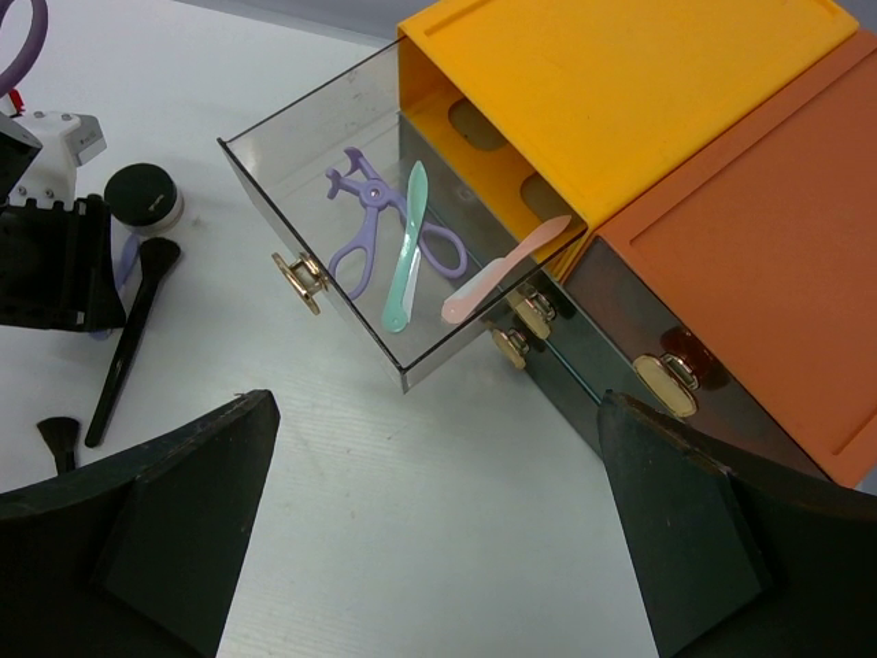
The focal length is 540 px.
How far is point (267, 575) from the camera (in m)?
0.418
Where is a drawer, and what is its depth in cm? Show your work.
Pixel: (281, 158)
Opposite edges: (294, 102), (488, 312)
Size in pixels = sqrt((488 - 294)^2 + (312 - 102)^2) = 286 px
Physical size: about 16.0 cm
Distance = focal length * physical size / size in pixels = 540 * 16.0 / 286 = 30.2 cm
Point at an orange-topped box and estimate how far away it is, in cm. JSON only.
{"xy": [558, 103], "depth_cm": 29.4}
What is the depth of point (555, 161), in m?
0.280
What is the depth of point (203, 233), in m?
0.507
